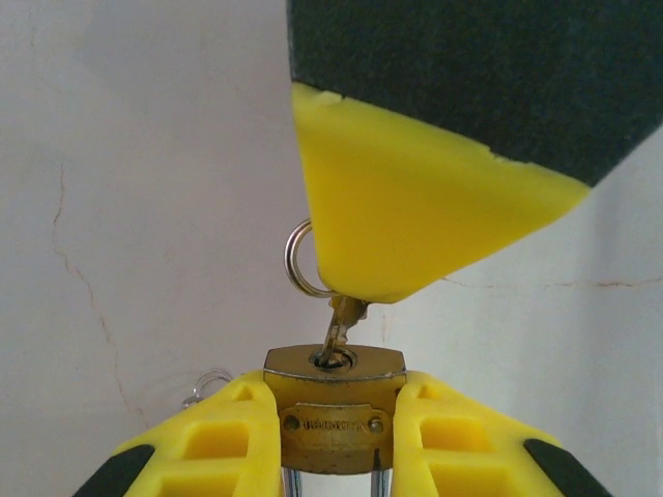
Which is nearest the camera out of the point at (29, 227) and the brass padlock near (334, 391)?
The brass padlock near (334, 391).
Which is nearest the camera out of the point at (457, 112) and the key near (343, 323)?
The point at (457, 112).
Which is nearest the camera out of the point at (47, 156) and the point at (33, 345)?
The point at (33, 345).
is the point at (182, 274) further away than 20 cm from cam
Yes.
what is distance of the point at (66, 342) to the camera
26.4 cm.
